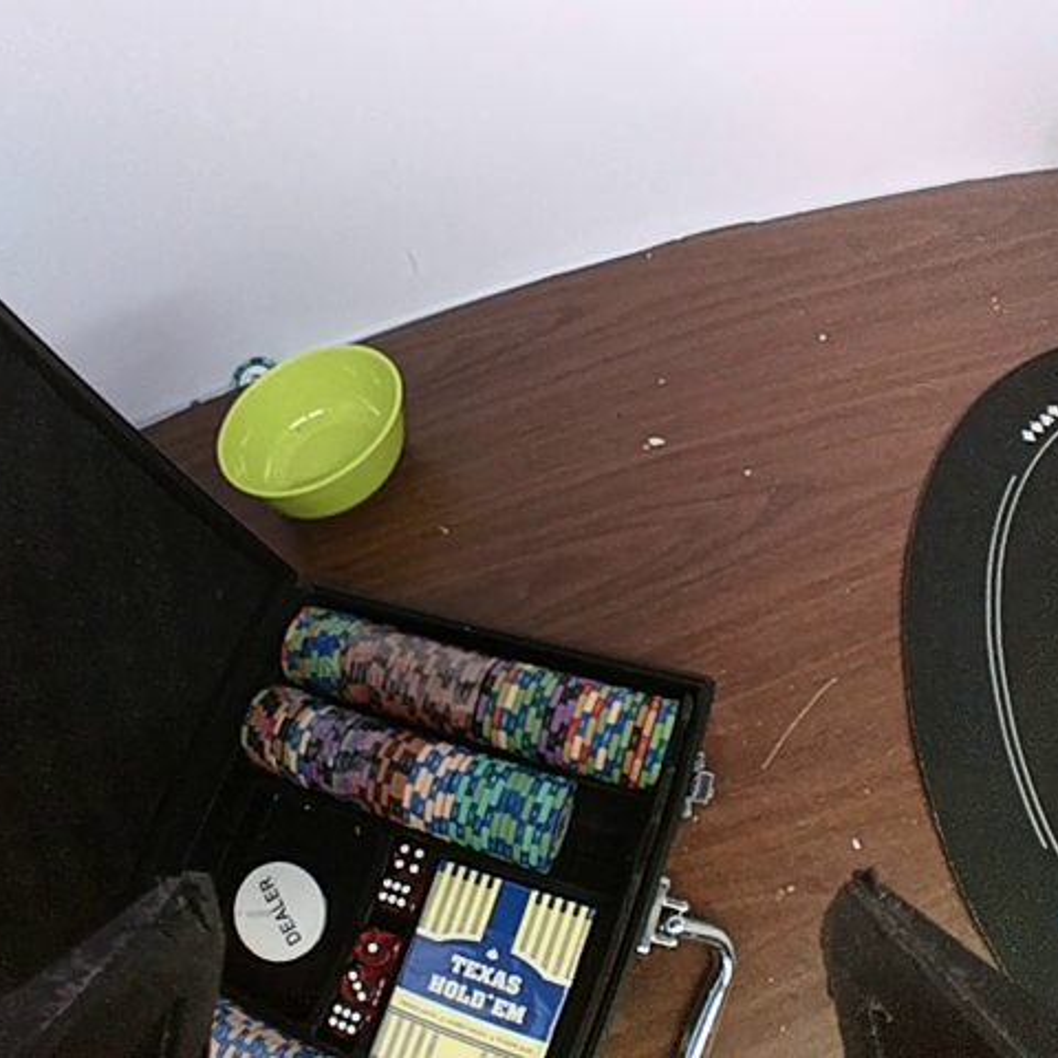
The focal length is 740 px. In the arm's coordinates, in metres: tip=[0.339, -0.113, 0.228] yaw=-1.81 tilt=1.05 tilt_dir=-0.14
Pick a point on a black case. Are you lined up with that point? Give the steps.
Black case: at (36, 627)
Going straight down, the gripper lands at: (618, 970)
Offset right in the image ≈ -0.220 m
Offset up in the image ≈ 0.112 m
Image right, in the arm's axes = (cos(yaw), sin(yaw)) = (cos(-1.81), sin(-1.81)) = (-0.237, -0.972)
Image up, in the arm's axes = (-sin(yaw), cos(yaw)) = (0.972, -0.237)
Move = offset right * image right + offset up * image up = -0.220 * (-0.237, -0.972) + 0.112 * (0.972, -0.237) = (0.161, 0.187) m
Target = tip + move = (0.339, -0.113) + (0.161, 0.187) = (0.500, 0.074) m
Length of the move = sqrt(0.161^2 + 0.187^2) = 0.247 m
Lined up (within 0.02 m)? 0.247 >= 0.02, so no
